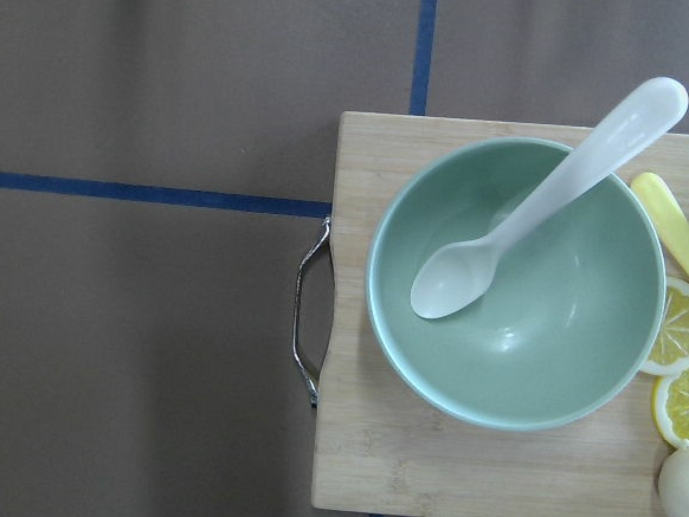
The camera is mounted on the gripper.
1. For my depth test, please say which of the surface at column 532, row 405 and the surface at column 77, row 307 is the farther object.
surface at column 77, row 307
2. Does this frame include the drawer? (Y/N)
N.
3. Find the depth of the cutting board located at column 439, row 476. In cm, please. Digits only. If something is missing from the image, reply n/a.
32.8
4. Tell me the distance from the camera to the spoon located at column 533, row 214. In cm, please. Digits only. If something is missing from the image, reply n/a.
25.8
